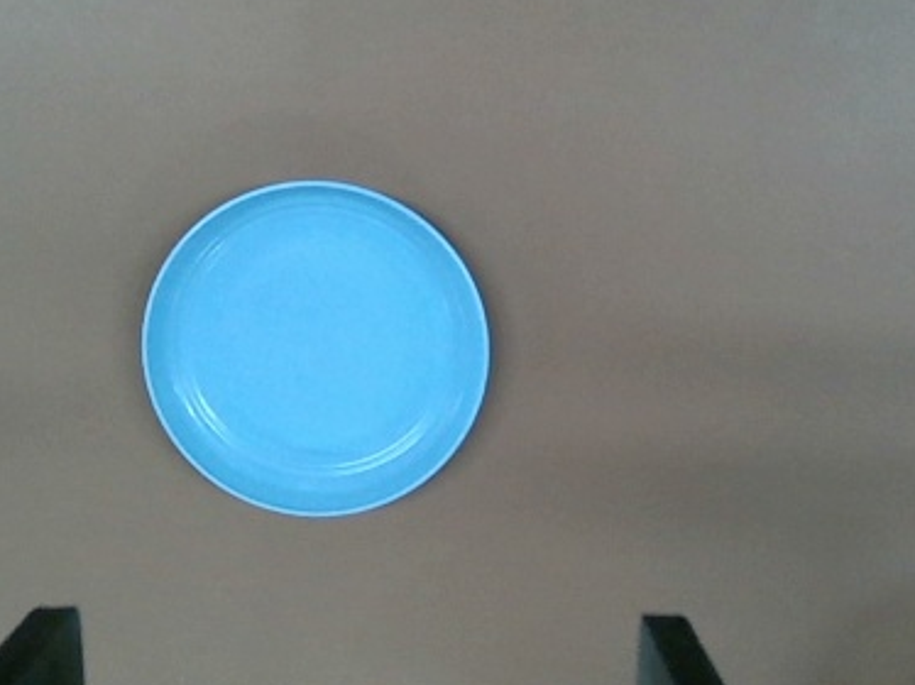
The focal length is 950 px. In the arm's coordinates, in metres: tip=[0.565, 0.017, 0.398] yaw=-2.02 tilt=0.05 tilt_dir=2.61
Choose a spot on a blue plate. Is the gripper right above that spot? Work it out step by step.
Blue plate: pixel (314, 319)
Spot straight below the gripper: (409, 282)
Offset right in the picture ≈ -0.057 m
Offset up in the picture ≈ -0.021 m
Picture right, in the arm's axes = (cos(yaw), sin(yaw)) = (cos(-2.02), sin(-2.02)) = (-0.434, -0.901)
Picture up, in the arm's axes = (-sin(yaw), cos(yaw)) = (0.901, -0.434)
Move = offset right * picture right + offset up * picture up = -0.057 * (-0.434, -0.901) + (-0.021) * (0.901, -0.434) = (0.006, 0.060) m
New position = tip + move = (0.565, 0.017) + (0.006, 0.060) = (0.571, 0.077) m
Length of the move = sqrt(0.006^2 + 0.060^2) = 0.060 m
Lined up (within 0.02 m)? 0.060 >= 0.02, so no
